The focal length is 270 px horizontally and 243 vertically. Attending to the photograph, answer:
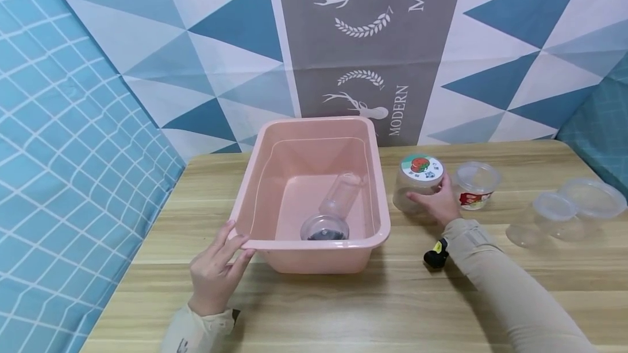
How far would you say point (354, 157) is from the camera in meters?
0.594

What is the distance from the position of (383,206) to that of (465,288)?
23.2 centimetres

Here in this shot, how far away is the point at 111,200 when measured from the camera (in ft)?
1.784

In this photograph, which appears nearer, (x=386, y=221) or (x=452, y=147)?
(x=386, y=221)

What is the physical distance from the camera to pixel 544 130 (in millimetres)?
641

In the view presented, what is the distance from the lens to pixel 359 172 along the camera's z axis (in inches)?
23.64

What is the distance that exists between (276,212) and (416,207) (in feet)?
0.988

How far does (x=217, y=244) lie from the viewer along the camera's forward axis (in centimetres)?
35.4

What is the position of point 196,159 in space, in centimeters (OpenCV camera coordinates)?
(-32.6, -5.2, 75.9)

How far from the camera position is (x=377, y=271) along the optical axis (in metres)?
0.481

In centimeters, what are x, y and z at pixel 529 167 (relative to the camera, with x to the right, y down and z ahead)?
(50.3, -2.3, 60.4)

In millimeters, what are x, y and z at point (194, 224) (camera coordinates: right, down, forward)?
(-269, 123, 615)

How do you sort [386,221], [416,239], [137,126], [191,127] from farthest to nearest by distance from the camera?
[191,127] > [137,126] > [416,239] > [386,221]

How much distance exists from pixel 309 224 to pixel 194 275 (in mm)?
192

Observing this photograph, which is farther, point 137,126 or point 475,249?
point 137,126

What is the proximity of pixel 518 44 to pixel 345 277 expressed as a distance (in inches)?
22.97

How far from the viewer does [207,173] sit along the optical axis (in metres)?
0.726

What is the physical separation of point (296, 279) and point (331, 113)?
41.7 centimetres

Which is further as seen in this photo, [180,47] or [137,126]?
[137,126]

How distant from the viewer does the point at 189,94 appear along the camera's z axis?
0.624 meters

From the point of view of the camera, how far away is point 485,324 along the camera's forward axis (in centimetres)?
39.7

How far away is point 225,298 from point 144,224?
371 mm

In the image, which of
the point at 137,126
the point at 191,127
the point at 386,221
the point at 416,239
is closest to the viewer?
the point at 386,221
